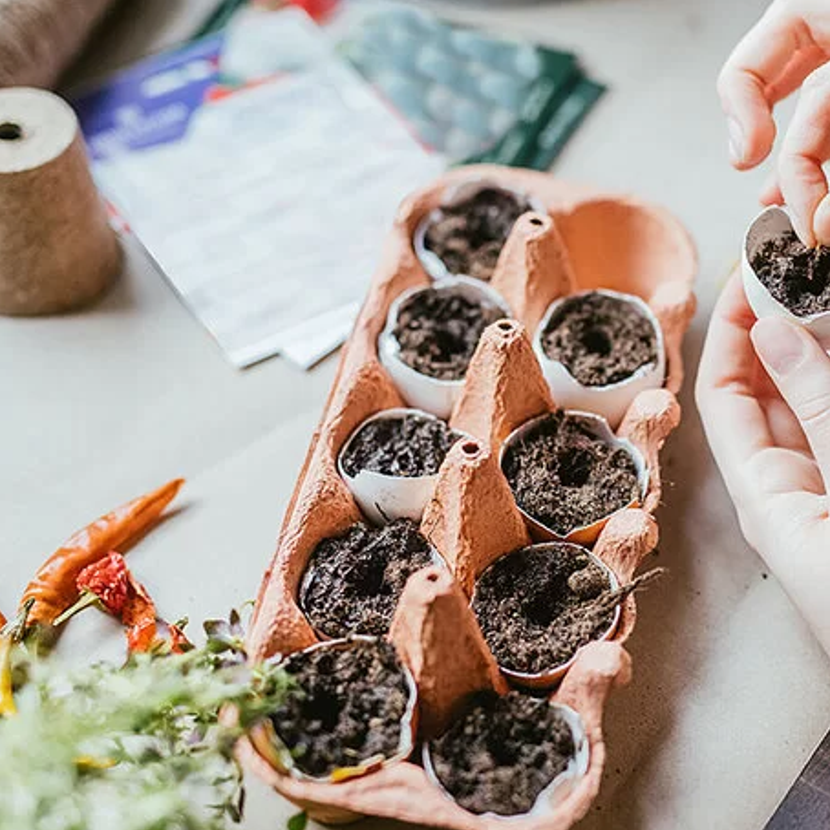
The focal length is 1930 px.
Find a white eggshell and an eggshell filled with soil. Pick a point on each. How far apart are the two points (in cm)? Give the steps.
White eggshell: at (553, 788), depth ≈ 51.4 cm
Eggshell filled with soil: at (812, 280), depth ≈ 57.9 cm
Difference across the image ≈ 15.9 cm
Depth difference = 57.9 - 51.4 = 6.5 cm
Distance = √(difference across the image² + depth difference²) = √(15.9² + 6.5²) = 17.2 cm
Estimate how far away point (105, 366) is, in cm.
65.6
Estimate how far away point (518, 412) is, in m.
0.591
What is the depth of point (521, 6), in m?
0.787
